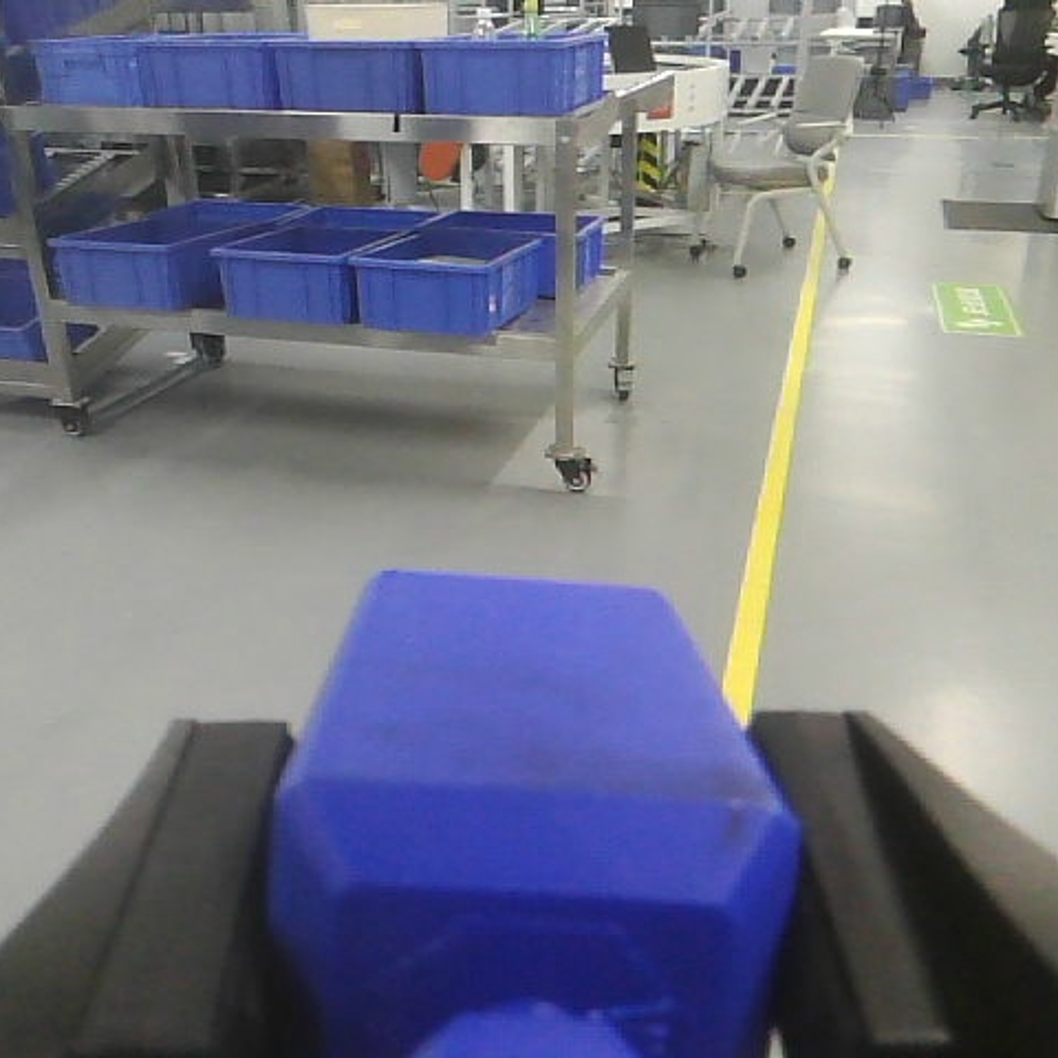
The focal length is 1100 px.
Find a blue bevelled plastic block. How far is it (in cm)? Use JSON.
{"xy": [532, 810], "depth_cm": 8.1}
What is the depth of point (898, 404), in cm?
297.5
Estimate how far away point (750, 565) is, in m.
2.21
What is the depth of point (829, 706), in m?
1.81
